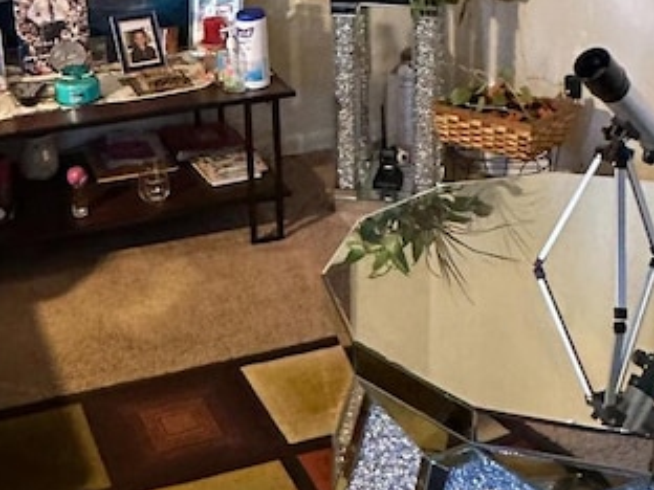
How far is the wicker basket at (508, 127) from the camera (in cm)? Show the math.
Endpoints: (433, 124), (578, 121)
Actual size ~ 38.5 cm
Size in pixels = sqrt((578 - 433)**2 + (124 - 121)**2) = 145 px
Focal length ~ 1150 px
Distance from the camera = focal length * actual size / size in pixels = 1150 * 38.5 / 145 = 305.3 cm
